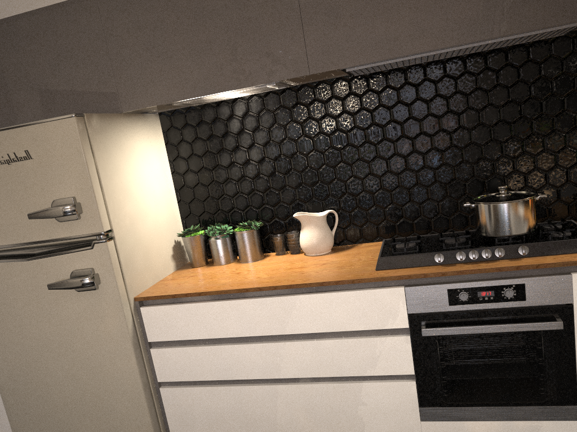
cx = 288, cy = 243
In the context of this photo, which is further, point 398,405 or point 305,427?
point 305,427

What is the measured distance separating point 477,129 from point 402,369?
115 centimetres

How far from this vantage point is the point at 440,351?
1.97 m

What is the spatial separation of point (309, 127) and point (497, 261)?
1.11 metres

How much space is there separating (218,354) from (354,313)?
0.65 meters

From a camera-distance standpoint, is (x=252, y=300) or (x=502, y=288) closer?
(x=502, y=288)

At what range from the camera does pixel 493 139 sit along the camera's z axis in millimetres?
2284

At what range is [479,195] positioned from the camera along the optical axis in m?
2.36

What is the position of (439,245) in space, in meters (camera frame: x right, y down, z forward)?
(0.63, 0.01, 2.10)

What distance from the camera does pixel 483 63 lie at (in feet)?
7.28

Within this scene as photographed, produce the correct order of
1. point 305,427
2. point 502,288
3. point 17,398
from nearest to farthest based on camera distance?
point 502,288, point 305,427, point 17,398

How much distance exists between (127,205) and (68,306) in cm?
52

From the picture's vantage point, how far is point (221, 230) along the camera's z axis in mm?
2605

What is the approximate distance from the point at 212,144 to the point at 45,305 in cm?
112

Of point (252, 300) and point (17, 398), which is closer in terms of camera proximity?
point (252, 300)

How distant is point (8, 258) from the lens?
2.26 m

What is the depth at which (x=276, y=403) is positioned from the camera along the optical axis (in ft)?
7.27

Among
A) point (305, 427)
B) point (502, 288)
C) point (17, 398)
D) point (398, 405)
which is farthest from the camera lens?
point (17, 398)

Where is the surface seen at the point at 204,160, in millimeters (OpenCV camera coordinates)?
(-448, -441, 2654)

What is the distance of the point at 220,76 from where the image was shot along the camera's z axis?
2175 mm

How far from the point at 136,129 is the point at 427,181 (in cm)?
143

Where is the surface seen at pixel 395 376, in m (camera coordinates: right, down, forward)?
(0.44, 0.55, 2.07)

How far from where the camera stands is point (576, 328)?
183cm
